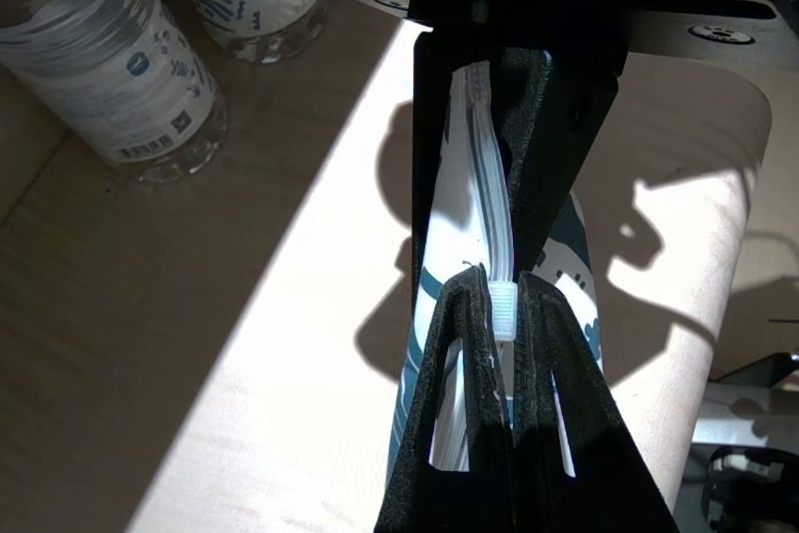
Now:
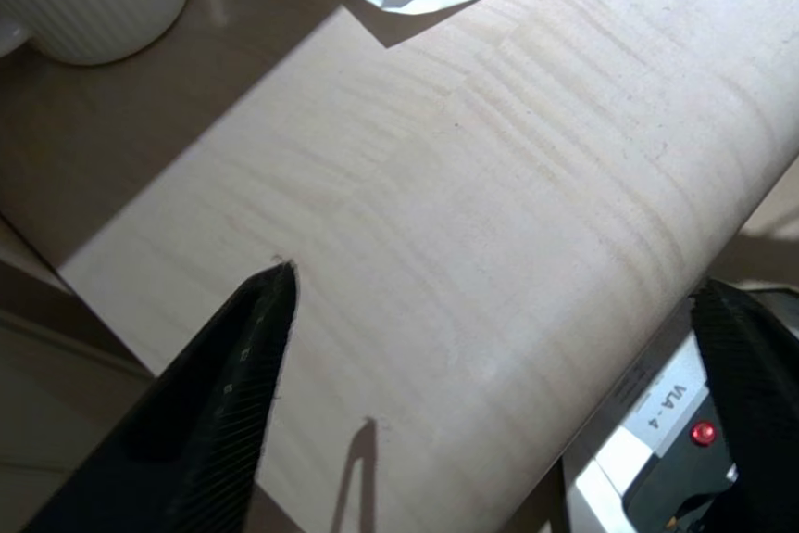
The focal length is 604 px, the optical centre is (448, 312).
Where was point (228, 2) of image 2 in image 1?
[23, 500]
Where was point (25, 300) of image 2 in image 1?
out of view
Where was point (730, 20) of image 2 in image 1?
hidden
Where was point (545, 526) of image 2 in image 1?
out of view
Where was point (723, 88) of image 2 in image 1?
hidden
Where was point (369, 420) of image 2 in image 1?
out of view
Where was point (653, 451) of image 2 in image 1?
out of view
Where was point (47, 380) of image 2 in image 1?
out of view
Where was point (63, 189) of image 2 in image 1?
out of view
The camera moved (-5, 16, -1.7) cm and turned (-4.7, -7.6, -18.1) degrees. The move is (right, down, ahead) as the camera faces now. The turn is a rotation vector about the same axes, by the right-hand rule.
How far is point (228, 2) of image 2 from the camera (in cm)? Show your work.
In image 1: (23, 500)
Lens distortion: small
Corrected for the turn = (23, 500) rotated by (4.7, 7.6, 18.1) degrees = (111, 320)
Disparity in y = 320 - 2 = 318 px
Pixels from centre = 320 - 312 = 8 px
Depth = (focal length · move down - pixels from centre · move ahead) / disparity = (604 · 16 - 8 · (-1.7)) / 318 = (9664 - (-13.6)) / 318 = 9677.6 / 318 = 30.4 cm
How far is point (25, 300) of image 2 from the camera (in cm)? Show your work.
In image 1: out of view, so can't triangulate
Depth ≈ 24.3 cm
